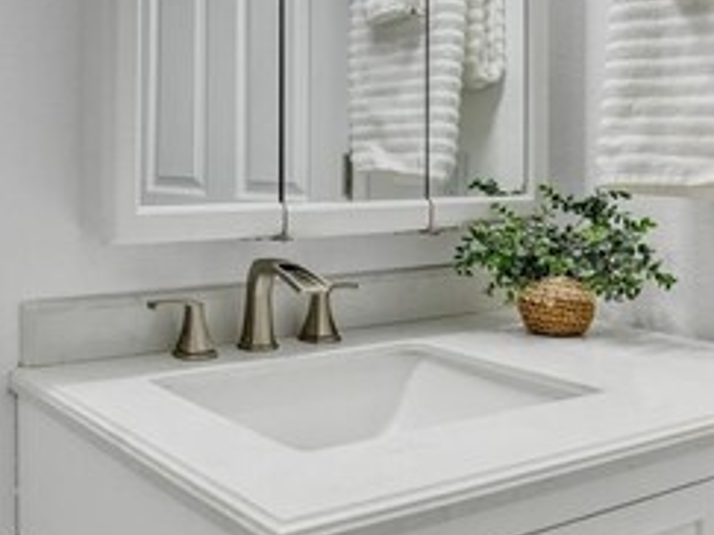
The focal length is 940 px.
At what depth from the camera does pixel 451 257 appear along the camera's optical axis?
174 centimetres

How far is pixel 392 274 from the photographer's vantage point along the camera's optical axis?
1.64 m

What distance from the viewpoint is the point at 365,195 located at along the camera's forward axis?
1510 mm

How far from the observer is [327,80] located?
142 centimetres

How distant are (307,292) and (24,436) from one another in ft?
1.43

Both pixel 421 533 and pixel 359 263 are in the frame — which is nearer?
pixel 421 533

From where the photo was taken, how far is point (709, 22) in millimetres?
1440

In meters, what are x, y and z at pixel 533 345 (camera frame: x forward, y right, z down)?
(1.54, 0.25, 0.11)

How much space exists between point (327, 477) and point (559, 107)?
1.10 metres

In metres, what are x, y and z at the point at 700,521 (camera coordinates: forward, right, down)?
(1.19, 0.36, 0.27)

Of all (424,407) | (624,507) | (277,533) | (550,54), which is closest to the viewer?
(277,533)

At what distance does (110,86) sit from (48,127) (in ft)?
0.37

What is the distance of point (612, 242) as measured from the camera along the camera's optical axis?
1587mm

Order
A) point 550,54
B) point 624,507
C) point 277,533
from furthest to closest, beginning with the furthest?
point 550,54, point 624,507, point 277,533

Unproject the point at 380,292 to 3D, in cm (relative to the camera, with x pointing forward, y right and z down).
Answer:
(162, 3, 4)

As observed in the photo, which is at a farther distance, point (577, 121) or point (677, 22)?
point (577, 121)

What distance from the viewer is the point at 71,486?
3.66 feet

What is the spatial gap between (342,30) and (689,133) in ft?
1.68

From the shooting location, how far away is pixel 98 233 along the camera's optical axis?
1273 millimetres

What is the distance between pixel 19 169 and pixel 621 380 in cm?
84

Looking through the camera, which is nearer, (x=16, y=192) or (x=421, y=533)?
(x=421, y=533)

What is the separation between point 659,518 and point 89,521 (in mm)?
620

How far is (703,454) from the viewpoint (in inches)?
46.5
